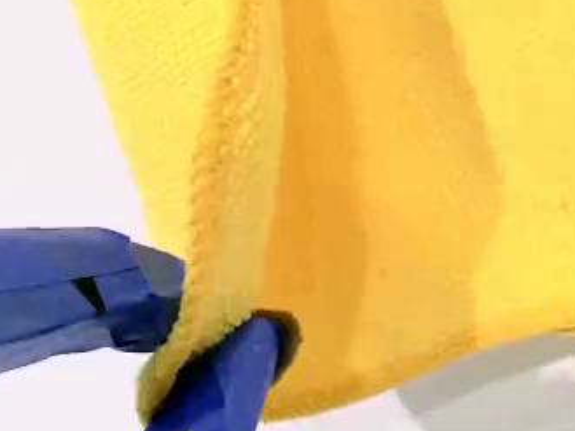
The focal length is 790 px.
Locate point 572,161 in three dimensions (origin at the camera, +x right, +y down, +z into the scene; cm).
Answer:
(5.9, -1.1, 16.1)

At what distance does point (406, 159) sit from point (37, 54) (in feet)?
0.603

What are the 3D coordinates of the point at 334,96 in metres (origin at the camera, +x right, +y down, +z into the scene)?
(0.012, -0.029, 0.193)

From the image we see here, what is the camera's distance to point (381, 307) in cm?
18.9

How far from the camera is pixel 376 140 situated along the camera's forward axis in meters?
0.190

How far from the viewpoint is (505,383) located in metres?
0.185

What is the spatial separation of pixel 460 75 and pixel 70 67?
0.170 m

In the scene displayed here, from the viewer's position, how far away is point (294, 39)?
0.638 ft

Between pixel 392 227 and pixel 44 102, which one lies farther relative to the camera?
pixel 44 102

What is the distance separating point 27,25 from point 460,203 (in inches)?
8.21

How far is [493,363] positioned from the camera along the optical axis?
18.6 cm

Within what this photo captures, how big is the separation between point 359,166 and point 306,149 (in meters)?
0.013

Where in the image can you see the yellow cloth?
[547,84]

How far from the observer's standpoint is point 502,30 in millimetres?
175

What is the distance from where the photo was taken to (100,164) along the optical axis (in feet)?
0.953

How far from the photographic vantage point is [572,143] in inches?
6.35

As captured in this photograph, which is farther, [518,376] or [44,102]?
[44,102]
